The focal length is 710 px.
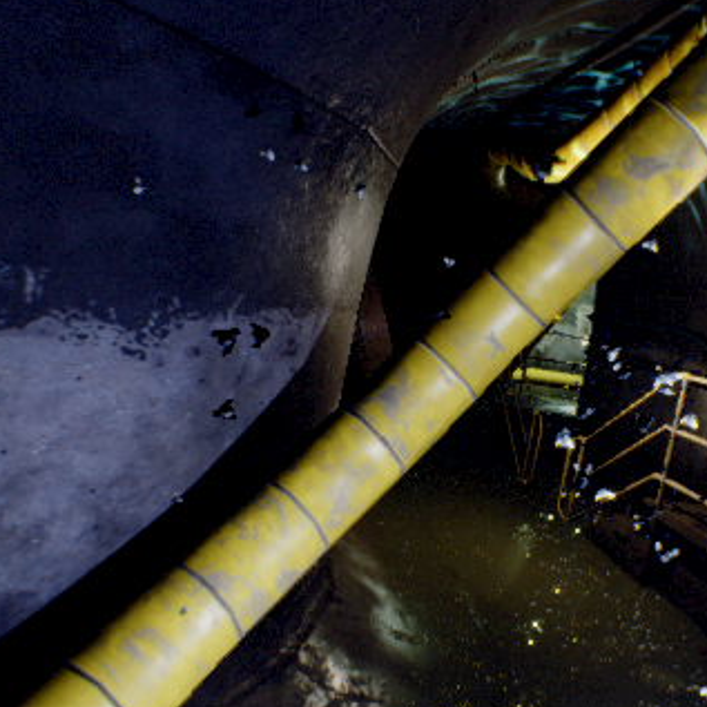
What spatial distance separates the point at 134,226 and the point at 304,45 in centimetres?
100

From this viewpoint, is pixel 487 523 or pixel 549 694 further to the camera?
pixel 487 523

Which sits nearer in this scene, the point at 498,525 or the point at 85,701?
the point at 85,701

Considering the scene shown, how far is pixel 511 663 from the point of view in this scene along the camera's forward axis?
16.4 ft

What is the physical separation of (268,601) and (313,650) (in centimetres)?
144

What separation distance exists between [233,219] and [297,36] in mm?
745

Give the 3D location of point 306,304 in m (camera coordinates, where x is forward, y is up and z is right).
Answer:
(3.50, 0.23, -0.21)

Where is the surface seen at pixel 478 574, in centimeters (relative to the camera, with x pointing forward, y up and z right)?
(660, -210, 121)

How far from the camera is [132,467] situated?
9.33 feet

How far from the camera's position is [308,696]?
12.0 ft

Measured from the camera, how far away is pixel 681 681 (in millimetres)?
5044

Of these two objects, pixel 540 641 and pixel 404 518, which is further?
pixel 404 518

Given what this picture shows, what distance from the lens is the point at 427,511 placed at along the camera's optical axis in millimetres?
8286

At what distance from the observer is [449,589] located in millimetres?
5822

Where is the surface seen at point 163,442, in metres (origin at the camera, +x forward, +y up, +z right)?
(2.93, -0.36, -0.73)

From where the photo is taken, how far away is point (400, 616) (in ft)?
16.6

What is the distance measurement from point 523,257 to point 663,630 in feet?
14.1

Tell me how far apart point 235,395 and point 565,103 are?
19.0ft

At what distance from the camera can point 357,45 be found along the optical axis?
3.13 meters

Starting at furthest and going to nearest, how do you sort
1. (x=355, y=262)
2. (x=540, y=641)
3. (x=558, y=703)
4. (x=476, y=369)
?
(x=540, y=641)
(x=558, y=703)
(x=355, y=262)
(x=476, y=369)

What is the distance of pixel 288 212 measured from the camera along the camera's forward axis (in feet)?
10.5

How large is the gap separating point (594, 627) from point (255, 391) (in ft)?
13.4

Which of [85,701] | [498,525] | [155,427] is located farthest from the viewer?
[498,525]
